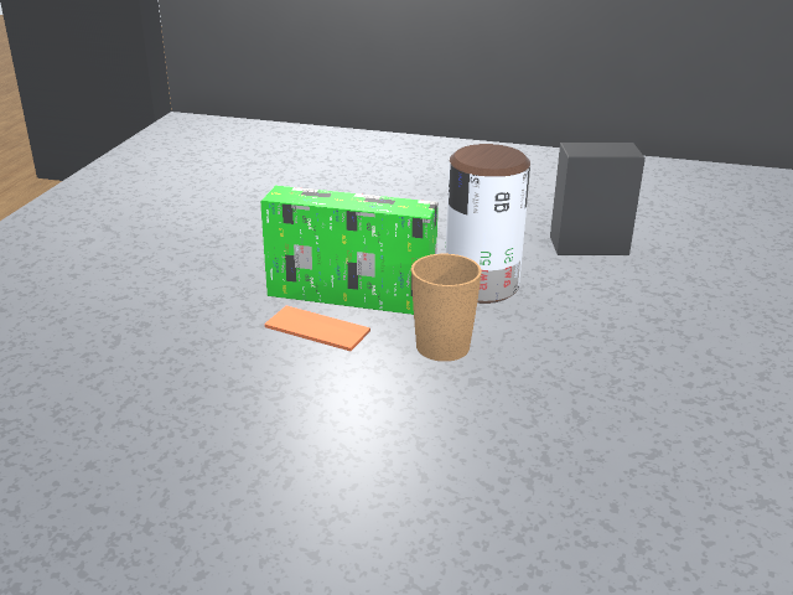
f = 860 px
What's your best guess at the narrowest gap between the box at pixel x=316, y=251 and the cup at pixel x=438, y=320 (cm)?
2.0 cm
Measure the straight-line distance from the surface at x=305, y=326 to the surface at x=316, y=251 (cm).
6.4 cm
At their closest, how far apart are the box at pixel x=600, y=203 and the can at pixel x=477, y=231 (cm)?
6.7 cm
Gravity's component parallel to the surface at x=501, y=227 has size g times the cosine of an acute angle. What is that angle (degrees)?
0°
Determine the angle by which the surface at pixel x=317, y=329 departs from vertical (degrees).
90°
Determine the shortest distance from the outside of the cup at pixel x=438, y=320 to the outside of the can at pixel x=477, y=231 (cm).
4.5 cm
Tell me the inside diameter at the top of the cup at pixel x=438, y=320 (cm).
4.9 cm
